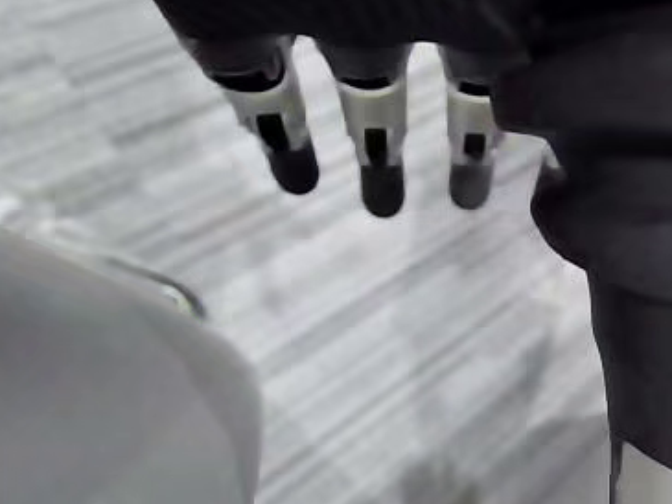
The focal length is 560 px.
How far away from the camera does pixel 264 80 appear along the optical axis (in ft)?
0.454

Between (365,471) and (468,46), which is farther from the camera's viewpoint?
(365,471)

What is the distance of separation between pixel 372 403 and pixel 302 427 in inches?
3.07

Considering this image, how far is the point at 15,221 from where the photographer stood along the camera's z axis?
1.912 feet

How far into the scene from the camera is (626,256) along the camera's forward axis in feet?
0.177

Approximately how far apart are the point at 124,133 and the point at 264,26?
0.568m

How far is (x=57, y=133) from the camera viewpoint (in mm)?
621

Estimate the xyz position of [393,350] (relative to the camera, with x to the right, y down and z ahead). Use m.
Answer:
(0.064, 0.111, 0.615)

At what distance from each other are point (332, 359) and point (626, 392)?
545 millimetres

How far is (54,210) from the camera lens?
593 millimetres

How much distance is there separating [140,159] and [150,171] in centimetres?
1.6

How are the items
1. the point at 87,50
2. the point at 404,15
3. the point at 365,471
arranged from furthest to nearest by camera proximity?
1. the point at 87,50
2. the point at 365,471
3. the point at 404,15

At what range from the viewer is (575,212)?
0.058 metres

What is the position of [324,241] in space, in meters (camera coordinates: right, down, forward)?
(-0.011, -0.010, 0.644)

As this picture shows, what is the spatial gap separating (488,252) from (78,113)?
1.538 ft

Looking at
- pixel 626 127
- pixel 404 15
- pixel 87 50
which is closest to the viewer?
pixel 626 127

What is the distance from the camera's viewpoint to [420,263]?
65.9cm

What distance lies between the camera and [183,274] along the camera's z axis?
0.597m

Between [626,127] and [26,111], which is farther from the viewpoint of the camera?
[26,111]

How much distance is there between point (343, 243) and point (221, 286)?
14.1cm

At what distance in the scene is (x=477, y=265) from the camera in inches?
26.55

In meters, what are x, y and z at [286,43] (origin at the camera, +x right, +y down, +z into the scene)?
(-0.010, -0.044, 0.130)

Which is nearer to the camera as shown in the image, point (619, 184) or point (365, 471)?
point (619, 184)
